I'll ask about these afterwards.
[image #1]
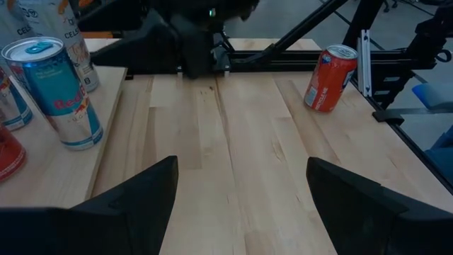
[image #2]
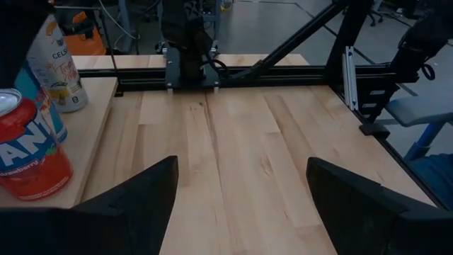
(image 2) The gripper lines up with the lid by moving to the left.
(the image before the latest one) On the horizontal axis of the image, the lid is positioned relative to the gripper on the right.
